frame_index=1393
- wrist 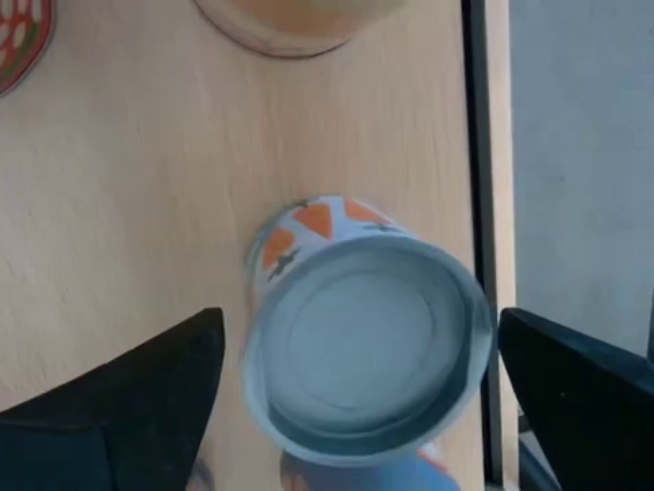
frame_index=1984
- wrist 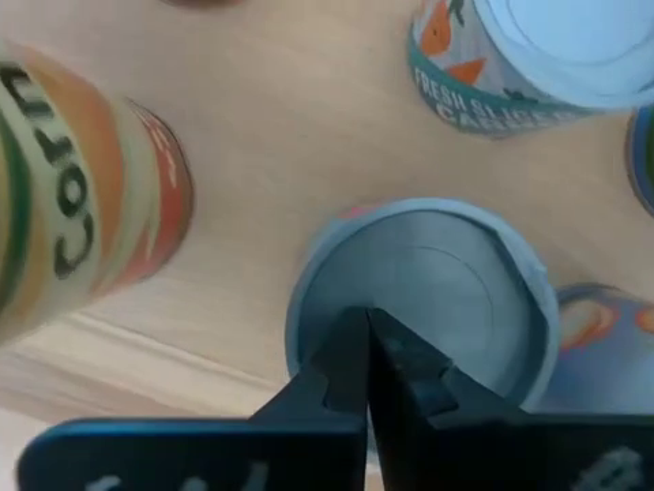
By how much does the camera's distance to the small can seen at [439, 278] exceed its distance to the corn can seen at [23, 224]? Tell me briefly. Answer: Roughly 4.4 cm.
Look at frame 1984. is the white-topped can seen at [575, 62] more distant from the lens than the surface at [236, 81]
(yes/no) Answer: no
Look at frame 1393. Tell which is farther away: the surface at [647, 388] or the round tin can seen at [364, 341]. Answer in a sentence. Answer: It would be the round tin can seen at [364, 341].
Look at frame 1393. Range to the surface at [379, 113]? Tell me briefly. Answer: 15.9 cm or so.
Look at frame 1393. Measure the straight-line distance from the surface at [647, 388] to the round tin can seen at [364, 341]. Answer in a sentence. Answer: The distance is about 6.8 cm.
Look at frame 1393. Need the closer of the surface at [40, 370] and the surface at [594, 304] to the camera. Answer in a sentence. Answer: The surface at [40, 370] is closer to the camera.
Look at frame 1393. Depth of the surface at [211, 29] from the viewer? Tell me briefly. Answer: 14.0 cm or so.
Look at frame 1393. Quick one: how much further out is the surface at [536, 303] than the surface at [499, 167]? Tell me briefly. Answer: By about 110.7 cm.
